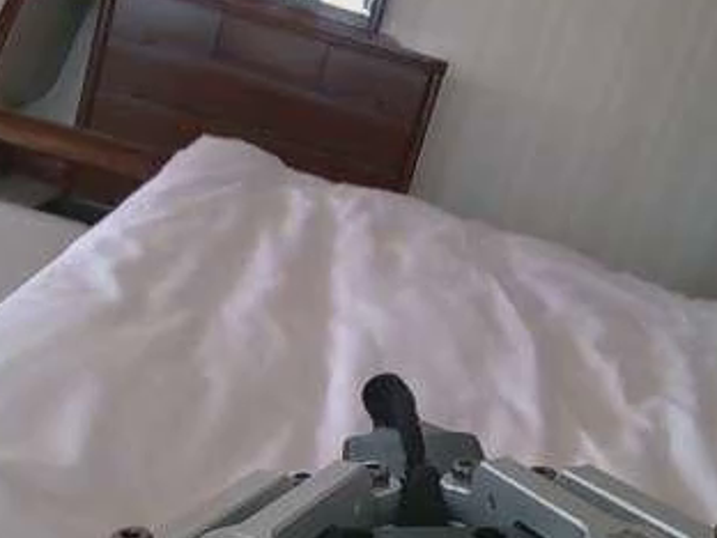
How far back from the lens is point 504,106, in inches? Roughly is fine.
Point 504,106 sits about 140 in away.

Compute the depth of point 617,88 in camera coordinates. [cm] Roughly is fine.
354 cm.

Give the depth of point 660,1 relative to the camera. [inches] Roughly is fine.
The depth is 136 in.

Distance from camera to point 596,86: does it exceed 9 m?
nope

